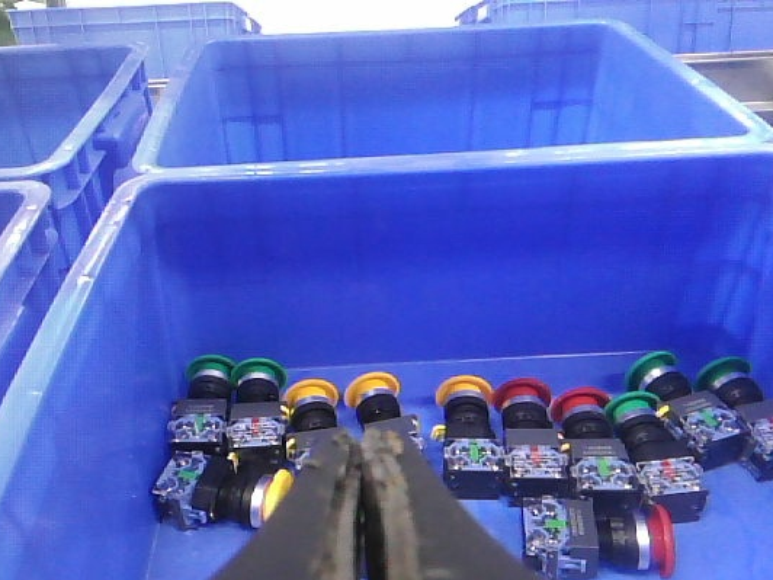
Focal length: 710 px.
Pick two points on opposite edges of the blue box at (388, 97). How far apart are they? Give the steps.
Real span ~ 42.3 cm
Endpoints: (158, 108), (712, 84)
Span in the image = sqrt((712 - 158)**2 + (108 - 84)**2) = 555 px
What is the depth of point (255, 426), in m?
0.446
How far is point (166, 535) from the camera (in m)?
0.413
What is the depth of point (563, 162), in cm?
44.8
